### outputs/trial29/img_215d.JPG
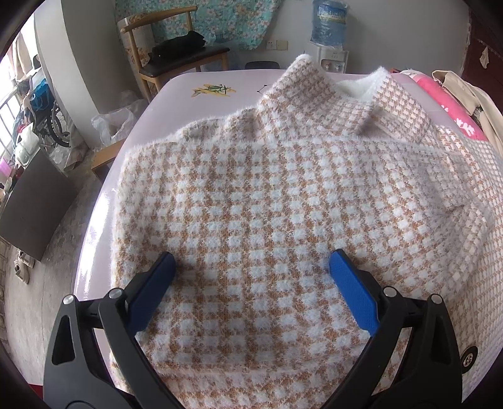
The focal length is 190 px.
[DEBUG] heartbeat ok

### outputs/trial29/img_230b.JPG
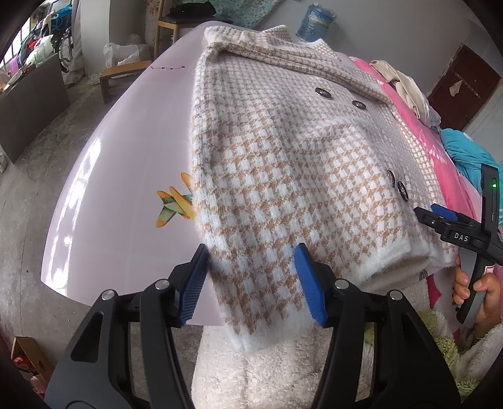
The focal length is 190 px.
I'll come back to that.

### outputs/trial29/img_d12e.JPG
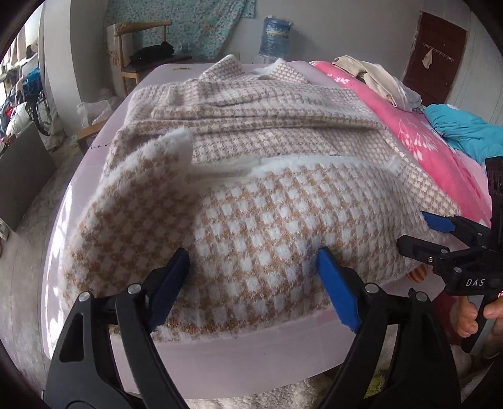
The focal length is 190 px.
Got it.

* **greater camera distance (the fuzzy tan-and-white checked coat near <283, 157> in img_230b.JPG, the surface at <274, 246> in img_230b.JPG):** The fuzzy tan-and-white checked coat near <283, 157> in img_230b.JPG
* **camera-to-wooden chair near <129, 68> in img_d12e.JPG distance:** 0.78 meters
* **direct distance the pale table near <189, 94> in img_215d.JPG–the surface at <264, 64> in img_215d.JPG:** 1.12 meters
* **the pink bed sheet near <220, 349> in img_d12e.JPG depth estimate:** 0.10 meters
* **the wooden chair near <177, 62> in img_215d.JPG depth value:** 0.63 meters
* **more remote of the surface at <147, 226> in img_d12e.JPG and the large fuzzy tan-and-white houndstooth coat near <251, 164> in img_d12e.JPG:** The large fuzzy tan-and-white houndstooth coat near <251, 164> in img_d12e.JPG
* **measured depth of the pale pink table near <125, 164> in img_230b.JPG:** 0.13 meters
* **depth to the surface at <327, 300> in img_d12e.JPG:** 0.11 meters
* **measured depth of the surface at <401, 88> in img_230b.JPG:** 0.46 meters
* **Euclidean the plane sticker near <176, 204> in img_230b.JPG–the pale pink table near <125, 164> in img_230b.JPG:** 0.06 meters
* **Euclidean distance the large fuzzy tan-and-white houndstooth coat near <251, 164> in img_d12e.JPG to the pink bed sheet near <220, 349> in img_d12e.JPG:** 0.15 meters
